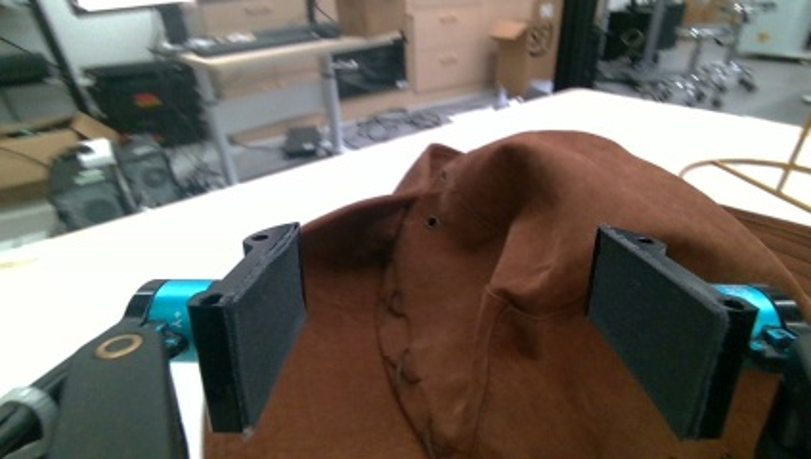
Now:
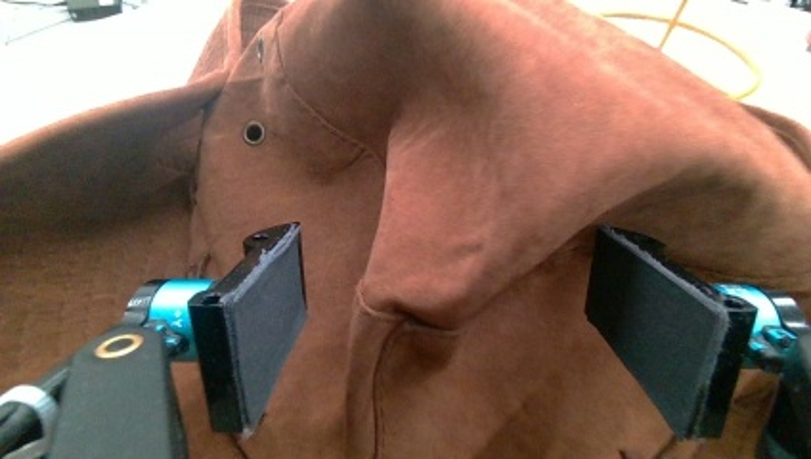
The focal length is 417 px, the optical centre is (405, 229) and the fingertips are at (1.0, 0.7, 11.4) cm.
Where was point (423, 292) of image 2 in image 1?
[518, 286]
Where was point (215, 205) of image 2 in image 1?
[404, 262]
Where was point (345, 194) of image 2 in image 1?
[483, 259]
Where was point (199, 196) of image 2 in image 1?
[396, 256]
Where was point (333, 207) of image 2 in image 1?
[475, 267]
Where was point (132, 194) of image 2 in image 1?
[354, 254]
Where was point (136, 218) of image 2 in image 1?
[357, 266]
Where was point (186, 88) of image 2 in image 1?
[394, 196]
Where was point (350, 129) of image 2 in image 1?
[490, 220]
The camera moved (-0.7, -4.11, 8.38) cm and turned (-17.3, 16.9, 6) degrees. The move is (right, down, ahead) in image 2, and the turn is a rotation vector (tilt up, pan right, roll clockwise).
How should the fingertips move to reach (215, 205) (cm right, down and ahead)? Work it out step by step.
In image 1: (404, 262)
Lens distortion: small
Without the rotation = (404, 262) rotated by (17.3, -16.9, -6) degrees = (272, 139)
Shift in y = 139 − 205 = -66 px
Pixels from centre = 139 − 229 = -90 px
Depth = (focal length × move down − pixels from centre × move ahead) / shift = (417 × (-4.11) − (-90) × 8.38) / (-66) = (-1713.87 − (-754.2)) / (-66) = -959.67 / (-66) = 14.5 cm
Right of the camera = (x − centre x) × depth / focal length = (215 − 405) × 14.5 / 417 = -6.6 cm
Down from the camera = (y − centre y) × depth / focal length = (205 − 229) × 14.5 / 417 = -0.8 cm
From the fingertips = (right, down, depth) − fingertips = (-6.6, -0.8, 14.5) − (1.0, 0.7, 11.4) = (-7.6, -1.5, 3.1) cm
Is that point where the fingertips would close? no
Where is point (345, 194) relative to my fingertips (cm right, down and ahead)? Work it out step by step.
In image 1: (483, 259)
Lens distortion: small
Without the rotation = (483, 259) rotated by (17.3, -16.9, -6) degrees = (355, 129)
Shift in y = 129 − 194 = -65 px
Pixels from centre = 129 − 229 = -100 px
Depth = (focal length × move down − pixels from centre × move ahead) / shift = (417 × (-4.11) − (-100) × 8.38) / (-65) = (-1713.87 − (-838)) / (-65) = -875.87 / (-65) = 13.5 cm
Right of the camera = (x − centre x) × depth / focal length = (345 − 405) × 13.5 / 417 = -1.9 cm
Down from the camera = (y − centre y) × depth / focal length = (194 − 229) × 13.5 / 417 = -1.1 cm
From the fingertips = (right, down, depth) − fingertips = (-1.9, -1.1, 13.5) − (1.0, 0.7, 11.4) = (-2.9, -1.8, 2.1) cm
Is that point where the fingertips would close? no
